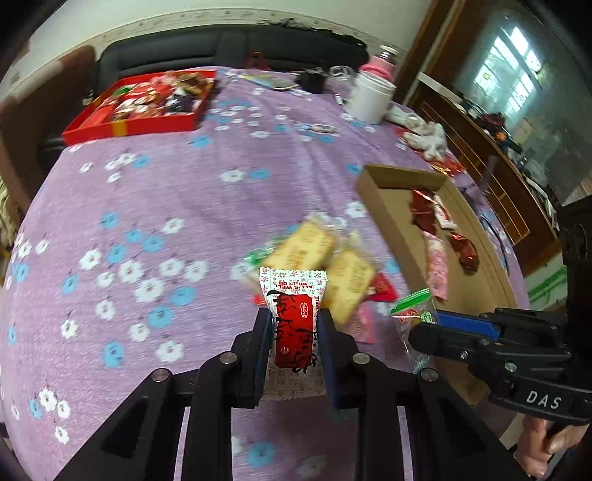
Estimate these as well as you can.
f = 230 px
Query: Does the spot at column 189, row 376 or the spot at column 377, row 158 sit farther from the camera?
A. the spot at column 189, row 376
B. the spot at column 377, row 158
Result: B
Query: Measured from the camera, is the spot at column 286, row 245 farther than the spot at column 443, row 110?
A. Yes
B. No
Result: B
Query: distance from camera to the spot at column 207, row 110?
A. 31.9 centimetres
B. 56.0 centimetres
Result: A
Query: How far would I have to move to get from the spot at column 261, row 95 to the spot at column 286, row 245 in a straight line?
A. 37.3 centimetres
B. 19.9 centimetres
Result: A
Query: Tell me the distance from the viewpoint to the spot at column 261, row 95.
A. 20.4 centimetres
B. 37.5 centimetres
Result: B
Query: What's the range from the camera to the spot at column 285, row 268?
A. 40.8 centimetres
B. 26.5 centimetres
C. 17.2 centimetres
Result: C
